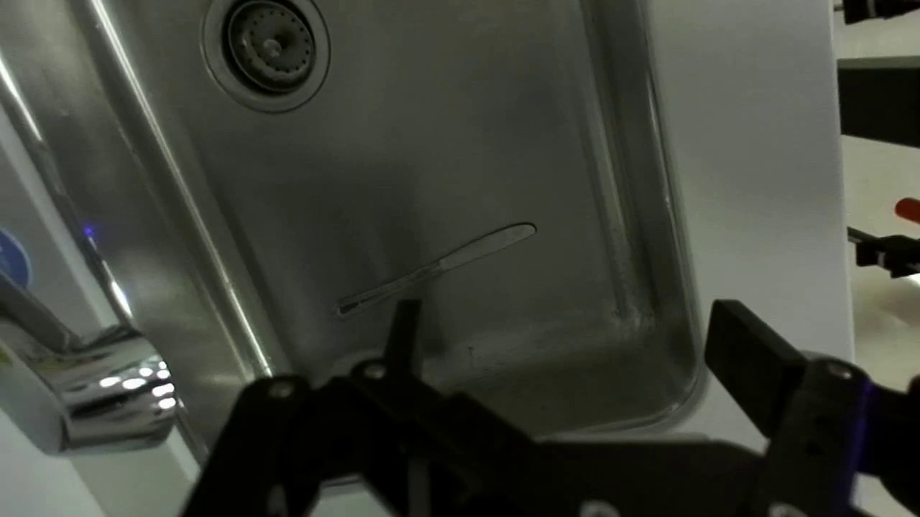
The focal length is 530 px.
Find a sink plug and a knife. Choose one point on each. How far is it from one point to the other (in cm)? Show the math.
Sink plug: at (271, 47), depth ≈ 48.2 cm
Knife: at (461, 258), depth ≈ 52.4 cm
Gap across the image ≈ 25.9 cm
Depth gap = 52.4 − 48.2 = 4.2 cm
Total distance = √(gap across the image² + depth gap²) = √(25.9² + 4.2²) = 26.2 cm
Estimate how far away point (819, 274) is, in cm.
35.2
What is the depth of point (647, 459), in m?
0.091
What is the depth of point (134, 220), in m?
0.450
